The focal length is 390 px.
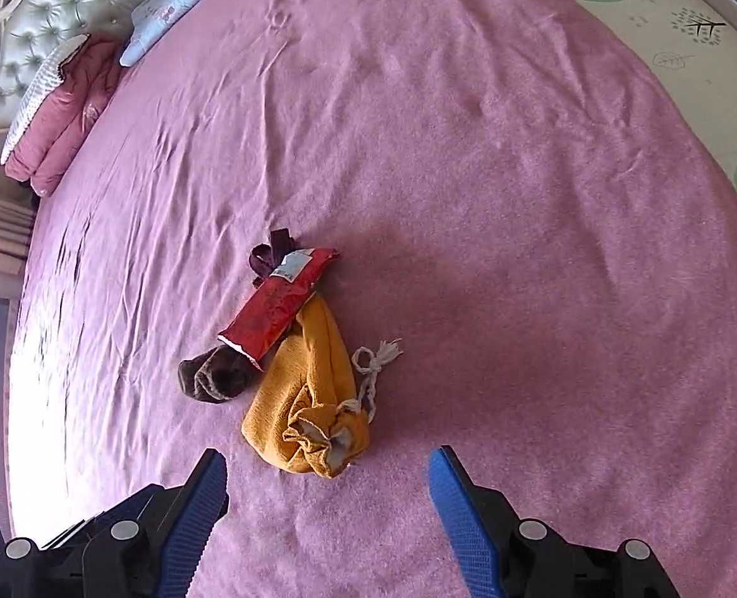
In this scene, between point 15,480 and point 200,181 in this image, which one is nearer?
point 200,181

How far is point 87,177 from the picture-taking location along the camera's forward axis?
888 mm

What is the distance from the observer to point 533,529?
72 mm

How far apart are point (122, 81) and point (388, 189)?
1379mm

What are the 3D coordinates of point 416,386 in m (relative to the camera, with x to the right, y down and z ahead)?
(0.032, 0.056, 0.245)

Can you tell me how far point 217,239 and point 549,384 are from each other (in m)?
0.35

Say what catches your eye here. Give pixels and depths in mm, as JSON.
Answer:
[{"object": "pink bedspread", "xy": [454, 151], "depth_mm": 277}]

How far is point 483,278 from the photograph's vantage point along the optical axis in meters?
0.24

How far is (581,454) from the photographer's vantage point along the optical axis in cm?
18.3

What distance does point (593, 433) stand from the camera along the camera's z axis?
183 mm

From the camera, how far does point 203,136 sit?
49.0 cm

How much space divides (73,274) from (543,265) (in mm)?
918

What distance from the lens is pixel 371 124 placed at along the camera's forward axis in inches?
12.79

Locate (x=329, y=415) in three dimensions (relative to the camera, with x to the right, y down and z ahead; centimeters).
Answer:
(-2.0, 6.0, 19.4)

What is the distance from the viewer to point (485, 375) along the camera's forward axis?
0.740 feet

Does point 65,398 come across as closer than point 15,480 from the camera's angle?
Yes

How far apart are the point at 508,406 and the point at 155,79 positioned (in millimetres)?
1046
